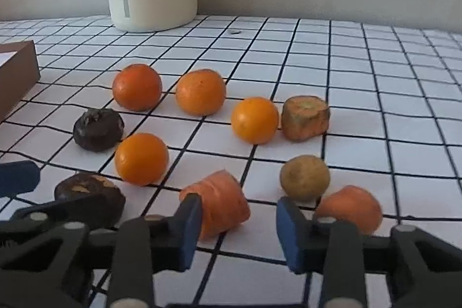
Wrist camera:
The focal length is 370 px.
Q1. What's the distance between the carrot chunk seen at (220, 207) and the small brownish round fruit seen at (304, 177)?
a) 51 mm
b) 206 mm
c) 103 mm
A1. a) 51 mm

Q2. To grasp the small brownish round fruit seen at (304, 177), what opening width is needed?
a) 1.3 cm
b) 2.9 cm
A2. b) 2.9 cm

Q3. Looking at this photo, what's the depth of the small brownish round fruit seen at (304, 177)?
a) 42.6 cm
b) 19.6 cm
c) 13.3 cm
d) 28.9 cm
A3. b) 19.6 cm

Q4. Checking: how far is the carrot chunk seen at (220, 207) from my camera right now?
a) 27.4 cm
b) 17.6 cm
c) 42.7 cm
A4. b) 17.6 cm

